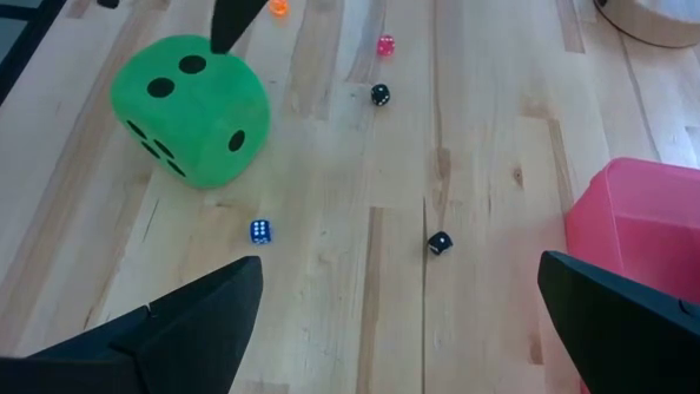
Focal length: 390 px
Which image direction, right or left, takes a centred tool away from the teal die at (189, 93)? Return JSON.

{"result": "right"}

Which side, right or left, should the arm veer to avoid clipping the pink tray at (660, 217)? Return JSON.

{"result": "left"}

